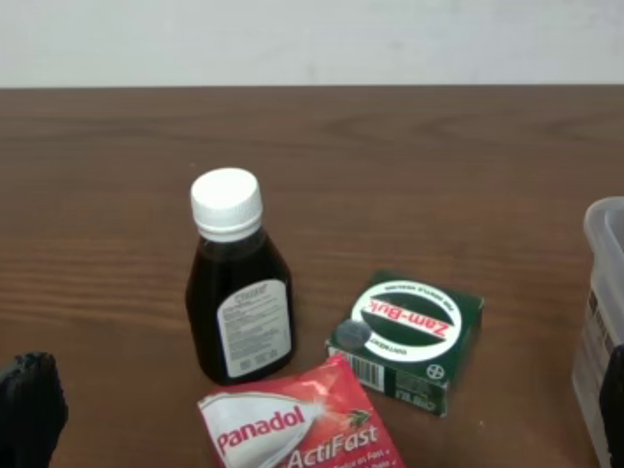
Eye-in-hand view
closest to fingertips? the white cap / the green Zam-Buk box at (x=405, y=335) -> white cap
Lateral shift needed to align the end effector with the bottle (inches)? Digits only. Count right as positive. -> -1.4
Please estimate how far the bottle lies ahead of the gripper tips along its pointing axis. Use inches. Digits only. -> 5.4
